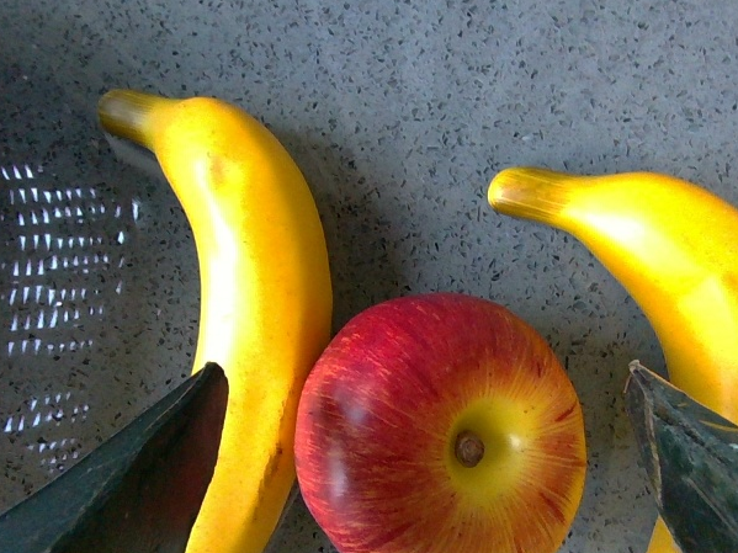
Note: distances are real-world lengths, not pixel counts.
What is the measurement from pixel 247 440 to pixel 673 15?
209 millimetres

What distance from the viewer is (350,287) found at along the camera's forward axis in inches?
7.01

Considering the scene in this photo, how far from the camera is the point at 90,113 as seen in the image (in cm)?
19.1

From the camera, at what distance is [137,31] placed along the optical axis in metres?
0.19

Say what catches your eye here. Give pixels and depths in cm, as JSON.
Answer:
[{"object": "flanking bananas", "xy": [249, 285], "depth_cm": 14.3}, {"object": "apple", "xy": [440, 432], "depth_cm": 10.4}]

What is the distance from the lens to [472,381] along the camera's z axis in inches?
4.21

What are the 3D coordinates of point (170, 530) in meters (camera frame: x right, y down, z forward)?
(-0.032, 0.041, 0.080)

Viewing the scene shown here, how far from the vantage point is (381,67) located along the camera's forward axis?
0.604ft

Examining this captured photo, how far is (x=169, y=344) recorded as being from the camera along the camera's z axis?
18.0cm

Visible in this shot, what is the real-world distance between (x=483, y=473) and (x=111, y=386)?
13.8cm

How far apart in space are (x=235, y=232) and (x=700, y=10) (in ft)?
0.61

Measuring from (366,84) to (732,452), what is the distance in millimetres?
159

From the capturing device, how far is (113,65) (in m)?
0.19

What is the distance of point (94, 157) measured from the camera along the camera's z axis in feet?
0.62

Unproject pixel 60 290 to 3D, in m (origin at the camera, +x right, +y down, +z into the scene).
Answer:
(-0.115, 0.005, 0.184)

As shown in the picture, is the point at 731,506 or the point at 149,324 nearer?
the point at 731,506

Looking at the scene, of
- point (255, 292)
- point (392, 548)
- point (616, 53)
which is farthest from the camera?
point (616, 53)

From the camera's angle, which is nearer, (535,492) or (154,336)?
(535,492)
